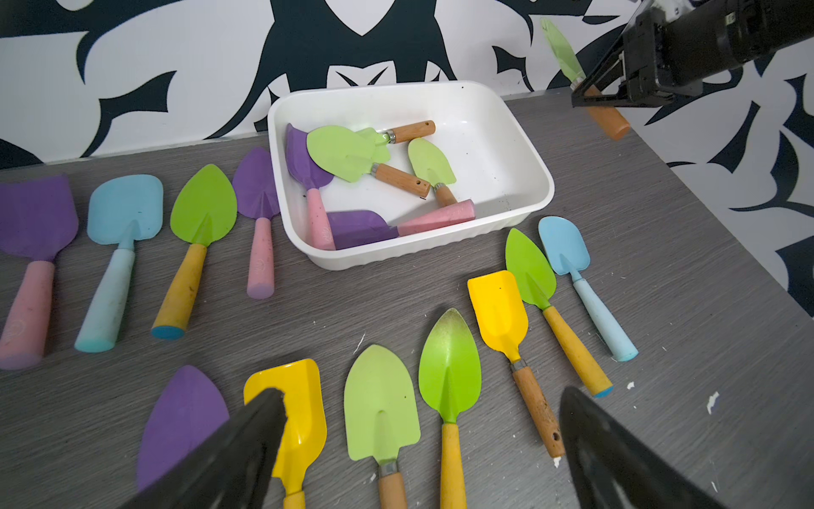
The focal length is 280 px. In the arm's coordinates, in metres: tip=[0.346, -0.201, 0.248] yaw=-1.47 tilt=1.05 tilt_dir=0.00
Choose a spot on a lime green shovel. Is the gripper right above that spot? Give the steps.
Lime green shovel: at (383, 428)
Going straight down, the gripper lands at: (379, 428)
Offset right in the picture ≈ 0.004 m
Offset up in the picture ≈ 0.000 m
Picture right, in the arm's axes = (cos(yaw), sin(yaw)) = (cos(-1.47), sin(-1.47)) = (0.101, -0.995)
Picture up, in the arm's axes = (-sin(yaw), cos(yaw)) = (0.995, 0.101)
Move = offset right × picture right + offset up × picture up = 0.004 × (0.101, -0.995) + 0.000 × (0.995, 0.101) = (0.000, -0.004) m
New position = tip + move = (0.346, -0.201) + (0.000, -0.004) = (0.346, -0.205) m
Length of the move = √(0.000² + (-0.004)²) = 0.004 m
Lined up (within 0.02 m)? 0.004 < 0.02, so yes
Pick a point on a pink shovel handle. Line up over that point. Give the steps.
Pink shovel handle: at (261, 262)
Going straight down, the gripper lands at: (379, 428)
Offset right in the picture ≈ -0.142 m
Offset up in the picture ≈ 0.148 m
Picture right, in the arm's axes = (cos(yaw), sin(yaw)) = (cos(-1.47), sin(-1.47)) = (0.101, -0.995)
Picture up, in the arm's axes = (-sin(yaw), cos(yaw)) = (0.995, 0.101)
Move = offset right × picture right + offset up × picture up = -0.142 × (0.101, -0.995) + 0.148 × (0.995, 0.101) = (0.133, 0.156) m
New position = tip + move = (0.346, -0.201) + (0.133, 0.156) = (0.479, -0.045) m
Length of the move = √(0.133² + 0.156²) = 0.205 m
Lined up already (within 0.02 m)? 0.205 ≥ 0.02, so no
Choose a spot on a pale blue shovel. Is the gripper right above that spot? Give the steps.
Pale blue shovel: at (564, 244)
Going straight down, the gripper lands at: (379, 428)
Offset right in the picture ≈ 0.265 m
Offset up in the picture ≈ 0.222 m
Picture right, in the arm's axes = (cos(yaw), sin(yaw)) = (cos(-1.47), sin(-1.47)) = (0.101, -0.995)
Picture up, in the arm's axes = (-sin(yaw), cos(yaw)) = (0.995, 0.101)
Move = offset right × picture right + offset up × picture up = 0.265 × (0.101, -0.995) + 0.222 × (0.995, 0.101) = (0.248, -0.241) m
New position = tip + move = (0.346, -0.201) + (0.248, -0.241) = (0.594, -0.442) m
Length of the move = √(0.248² + (-0.241)²) = 0.346 m
Lined up (within 0.02 m)? 0.346 ≥ 0.02, so no
